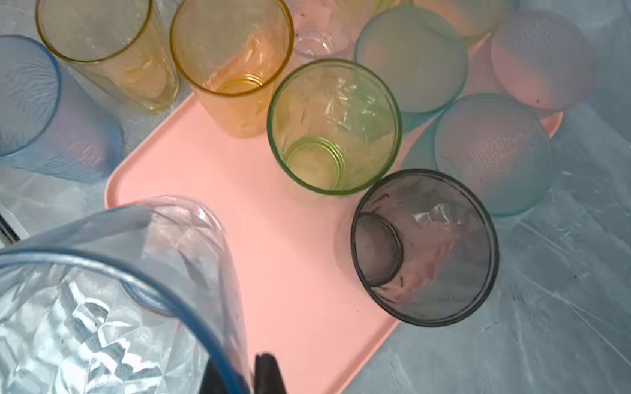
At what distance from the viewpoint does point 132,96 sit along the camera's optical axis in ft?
1.053

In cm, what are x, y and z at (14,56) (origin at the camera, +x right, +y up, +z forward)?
(-21.2, 9.2, 24.8)

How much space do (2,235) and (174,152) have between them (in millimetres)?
185

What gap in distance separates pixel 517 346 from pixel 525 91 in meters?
0.207

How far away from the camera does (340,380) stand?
0.365 m

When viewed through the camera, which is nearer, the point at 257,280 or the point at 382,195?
the point at 382,195

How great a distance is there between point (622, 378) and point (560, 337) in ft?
0.175

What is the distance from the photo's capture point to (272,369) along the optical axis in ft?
0.305

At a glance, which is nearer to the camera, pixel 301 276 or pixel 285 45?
pixel 285 45

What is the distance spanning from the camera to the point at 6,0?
379 millimetres

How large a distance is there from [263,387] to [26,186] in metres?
0.389

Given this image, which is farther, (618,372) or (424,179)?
(618,372)

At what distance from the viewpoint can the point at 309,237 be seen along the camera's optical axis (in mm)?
383

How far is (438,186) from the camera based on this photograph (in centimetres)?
26.7

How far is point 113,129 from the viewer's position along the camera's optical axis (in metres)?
0.346

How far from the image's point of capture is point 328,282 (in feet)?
1.243

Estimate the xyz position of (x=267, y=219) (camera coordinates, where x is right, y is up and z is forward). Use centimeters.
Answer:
(-4.7, -1.8, 38.1)

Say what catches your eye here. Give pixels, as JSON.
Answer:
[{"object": "clear bluish glass", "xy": [38, 389]}]
